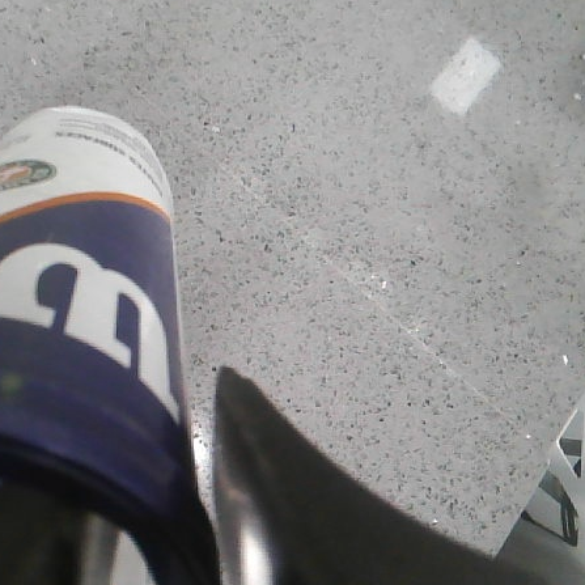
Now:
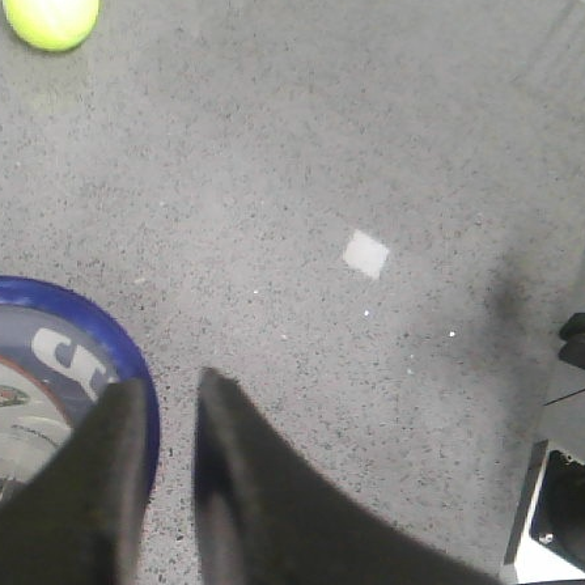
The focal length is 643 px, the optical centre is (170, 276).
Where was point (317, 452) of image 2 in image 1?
[457, 158]
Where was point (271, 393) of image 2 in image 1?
[417, 86]
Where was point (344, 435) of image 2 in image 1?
[491, 146]
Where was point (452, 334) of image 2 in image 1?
out of view
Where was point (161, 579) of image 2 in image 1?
[268, 247]
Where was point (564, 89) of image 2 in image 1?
out of view
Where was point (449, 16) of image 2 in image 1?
out of view
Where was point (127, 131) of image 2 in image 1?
out of view
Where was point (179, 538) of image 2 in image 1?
[292, 213]
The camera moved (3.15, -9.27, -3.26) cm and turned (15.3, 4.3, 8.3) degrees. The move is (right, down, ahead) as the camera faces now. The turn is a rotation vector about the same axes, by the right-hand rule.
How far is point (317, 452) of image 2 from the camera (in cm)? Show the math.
Match in image 1: (457, 158)
Lens distortion: small
Corrected for the turn = (457, 158) rotated by (-15.3, -4.3, -8.3) degrees = (389, 297)
Shift in y = 297 - 452 = -155 px
Pixels from centre = 297 - 276 = 21 px
Depth = (focal length × move down - pixels from centre × move ahead) / shift = (643 × (-9.27) - 21 × (-3.26)) / (-155) = (-5960.61 - (-68.46)) / (-155) = -5892.15 / (-155) = 38.0 cm
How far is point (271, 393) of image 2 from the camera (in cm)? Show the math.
Match in image 1: (417, 86)
Lens distortion: small
Corrected for the turn = (417, 86) rotated by (-15.3, -4.3, -8.3) degrees = (337, 237)
Shift in y = 237 - 393 = -156 px
Pixels from centre = 237 - 276 = -39 px
Depth = (focal length × move down - pixels from centre × move ahead) / shift = (643 × (-9.27) - (-39) × (-3.26)) / (-156) = (-5960.61 - 127.14) / (-156) = -6087.75 / (-156) = 39.0 cm
